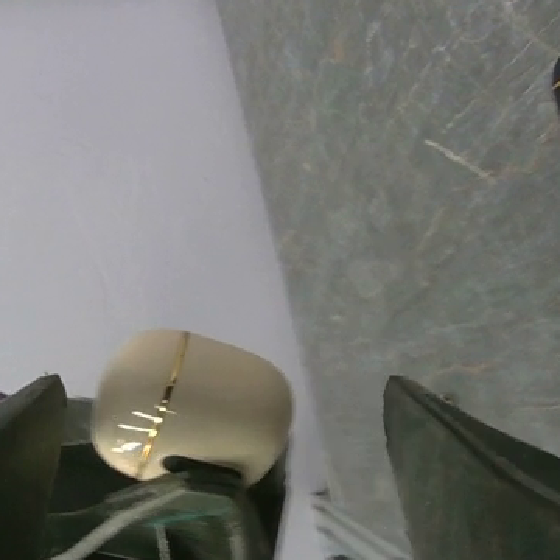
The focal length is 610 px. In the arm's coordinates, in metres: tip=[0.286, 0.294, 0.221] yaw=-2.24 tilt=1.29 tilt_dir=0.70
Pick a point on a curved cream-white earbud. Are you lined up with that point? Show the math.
Curved cream-white earbud: at (184, 394)
Where the gripper would land if lowered straight down: (223, 390)
Offset right in the picture ≈ 0.008 m (as if seen from straight overhead; perspective puts the point's pixel left of the landing spot)
Offset up in the picture ≈ 0.012 m
Picture right, in the arm's axes = (cos(yaw), sin(yaw)) = (cos(-2.24), sin(-2.24)) = (-0.620, -0.784)
Picture up, in the arm's axes = (-sin(yaw), cos(yaw)) = (0.784, -0.620)
Move = offset right × picture right + offset up × picture up = 0.008 × (-0.620, -0.784) + 0.012 × (0.784, -0.620) = (0.004, -0.014) m
Goal = tip + move = (0.286, 0.294) + (0.004, -0.014) = (0.290, 0.280) m
Distance to move = √(0.004² + (-0.014)²) = 0.015 m
Lined up (within 0.02 m)? 0.015 < 0.02, so yes
